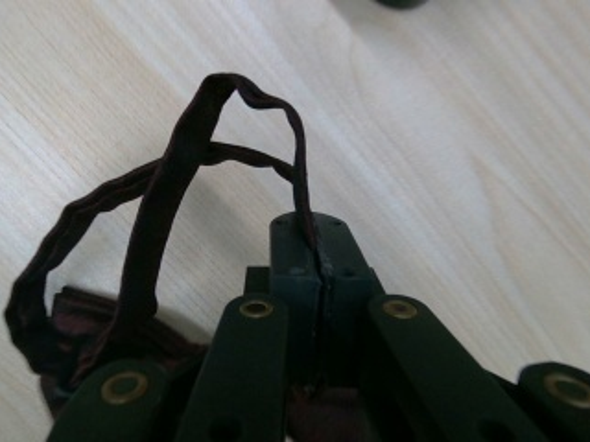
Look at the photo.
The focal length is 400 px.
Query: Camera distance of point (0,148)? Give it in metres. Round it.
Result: approx. 0.13 m
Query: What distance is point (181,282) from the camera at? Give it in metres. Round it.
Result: approx. 0.14 m
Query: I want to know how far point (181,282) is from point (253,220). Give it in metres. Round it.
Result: approx. 0.03 m
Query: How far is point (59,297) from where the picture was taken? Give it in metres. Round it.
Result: approx. 0.14 m
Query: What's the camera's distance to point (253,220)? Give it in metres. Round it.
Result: approx. 0.15 m
